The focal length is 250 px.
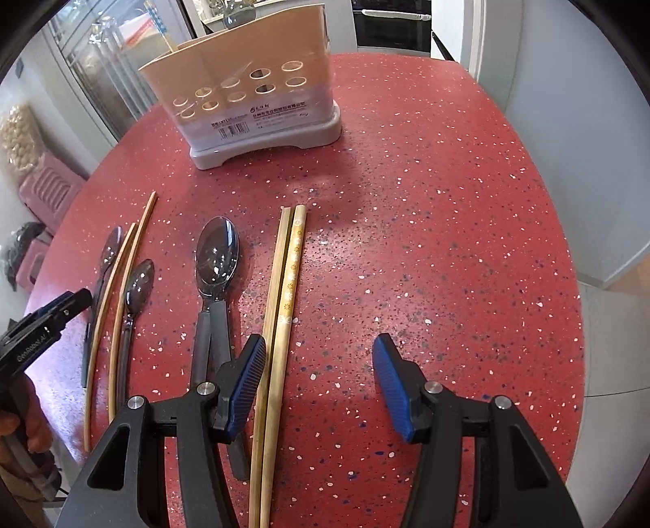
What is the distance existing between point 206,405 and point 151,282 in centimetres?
14.9

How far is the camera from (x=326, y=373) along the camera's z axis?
0.126 meters

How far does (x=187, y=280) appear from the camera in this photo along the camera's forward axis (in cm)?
16.7

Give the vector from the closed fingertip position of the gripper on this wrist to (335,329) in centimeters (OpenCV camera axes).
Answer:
(0.8, -0.8, 0.7)

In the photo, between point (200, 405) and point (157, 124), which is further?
point (157, 124)

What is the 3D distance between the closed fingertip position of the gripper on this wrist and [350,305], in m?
0.029

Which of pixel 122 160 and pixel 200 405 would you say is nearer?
pixel 200 405

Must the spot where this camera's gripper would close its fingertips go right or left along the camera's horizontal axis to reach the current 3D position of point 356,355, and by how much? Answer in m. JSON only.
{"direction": "right", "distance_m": 0.019}

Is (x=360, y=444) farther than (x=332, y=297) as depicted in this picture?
No

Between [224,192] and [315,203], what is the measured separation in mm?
86

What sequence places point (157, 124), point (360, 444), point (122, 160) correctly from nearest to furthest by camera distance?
point (360, 444) → point (122, 160) → point (157, 124)

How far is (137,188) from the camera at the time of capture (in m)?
0.247

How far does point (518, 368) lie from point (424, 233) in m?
0.108

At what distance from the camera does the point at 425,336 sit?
0.126m

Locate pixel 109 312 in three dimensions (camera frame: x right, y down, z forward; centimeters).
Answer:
(-19.3, 3.3, 16.9)

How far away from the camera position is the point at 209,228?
0.160 meters

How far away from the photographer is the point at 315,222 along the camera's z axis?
0.556 feet

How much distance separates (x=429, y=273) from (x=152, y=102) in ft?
3.260

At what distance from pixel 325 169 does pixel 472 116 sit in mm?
207

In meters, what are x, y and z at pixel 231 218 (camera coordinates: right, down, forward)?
(-0.068, -0.046, 0.185)

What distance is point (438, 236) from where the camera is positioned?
0.494ft

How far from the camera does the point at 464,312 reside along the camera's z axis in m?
0.127

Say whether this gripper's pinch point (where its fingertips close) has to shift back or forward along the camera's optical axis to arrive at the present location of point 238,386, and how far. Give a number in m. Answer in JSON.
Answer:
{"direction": "back", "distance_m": 0.051}

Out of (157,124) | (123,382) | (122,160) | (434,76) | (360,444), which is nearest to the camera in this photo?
(360,444)

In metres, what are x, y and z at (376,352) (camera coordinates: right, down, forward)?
(0.028, 0.036, 0.116)

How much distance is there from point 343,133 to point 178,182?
180 millimetres

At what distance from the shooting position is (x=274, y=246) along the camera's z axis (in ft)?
0.545
